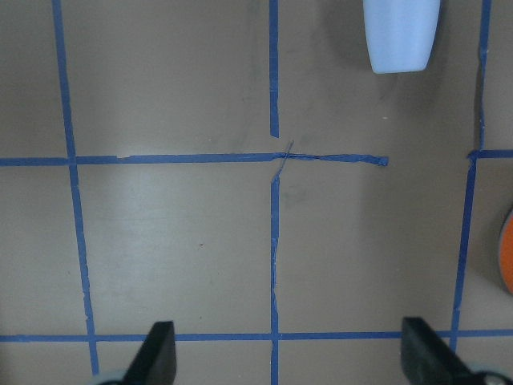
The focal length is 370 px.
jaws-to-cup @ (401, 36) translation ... Right: 12.6 cm, up: 18.9 cm and forward: 22.4 cm.
